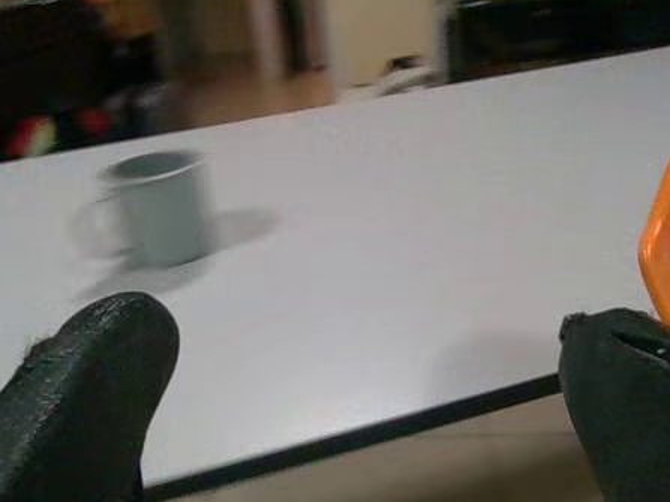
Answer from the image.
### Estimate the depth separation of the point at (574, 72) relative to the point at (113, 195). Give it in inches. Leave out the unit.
19.0

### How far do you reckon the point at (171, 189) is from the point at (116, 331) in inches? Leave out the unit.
14.3

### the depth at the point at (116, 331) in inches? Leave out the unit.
3.1

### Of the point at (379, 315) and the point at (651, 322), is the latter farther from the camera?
no

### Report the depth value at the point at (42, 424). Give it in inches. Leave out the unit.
2.4

